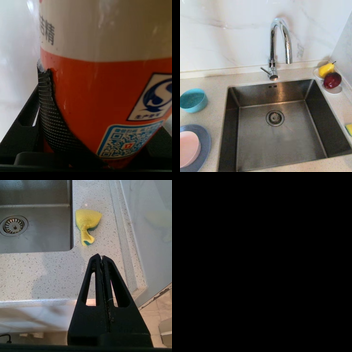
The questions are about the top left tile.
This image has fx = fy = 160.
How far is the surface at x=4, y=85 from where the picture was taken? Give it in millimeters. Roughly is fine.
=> 362
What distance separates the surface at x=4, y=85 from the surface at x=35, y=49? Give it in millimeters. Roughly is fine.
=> 122
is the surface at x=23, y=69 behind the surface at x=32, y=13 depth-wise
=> Yes
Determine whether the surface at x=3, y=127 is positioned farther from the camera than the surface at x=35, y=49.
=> Yes
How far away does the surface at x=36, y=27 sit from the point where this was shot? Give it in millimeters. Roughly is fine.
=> 309
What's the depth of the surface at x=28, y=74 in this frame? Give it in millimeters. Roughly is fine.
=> 362
